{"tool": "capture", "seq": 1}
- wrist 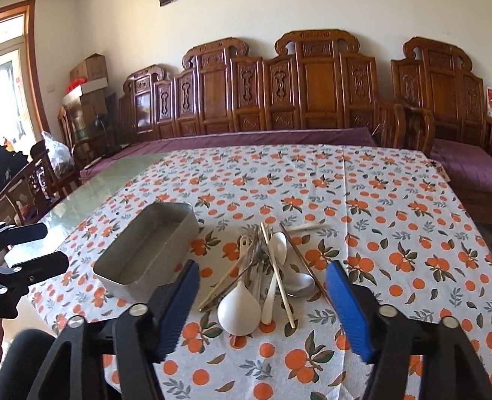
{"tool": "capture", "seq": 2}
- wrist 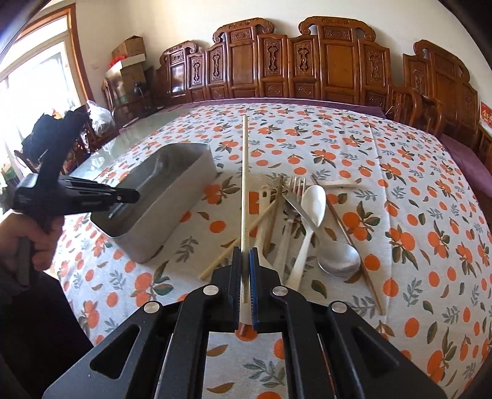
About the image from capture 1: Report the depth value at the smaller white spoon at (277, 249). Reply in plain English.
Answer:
35.8cm or so.
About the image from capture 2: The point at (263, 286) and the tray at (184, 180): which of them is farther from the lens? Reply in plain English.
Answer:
The tray at (184, 180) sits farther back.
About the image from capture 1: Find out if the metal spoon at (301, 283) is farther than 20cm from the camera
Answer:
Yes
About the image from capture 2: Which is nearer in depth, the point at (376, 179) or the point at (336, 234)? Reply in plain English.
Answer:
I'd say the point at (336, 234).
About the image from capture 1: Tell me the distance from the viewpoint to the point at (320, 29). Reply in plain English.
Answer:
It's roughly 107.2cm from the lens.
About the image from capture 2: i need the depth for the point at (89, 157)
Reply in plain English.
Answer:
Estimated at 64.7cm.
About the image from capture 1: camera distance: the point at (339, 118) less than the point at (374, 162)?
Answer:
No
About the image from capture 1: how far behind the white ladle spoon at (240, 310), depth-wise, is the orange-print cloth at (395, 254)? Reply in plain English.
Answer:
Something like 5.1cm.
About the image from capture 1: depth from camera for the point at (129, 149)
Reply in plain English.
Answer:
172.7cm or so.
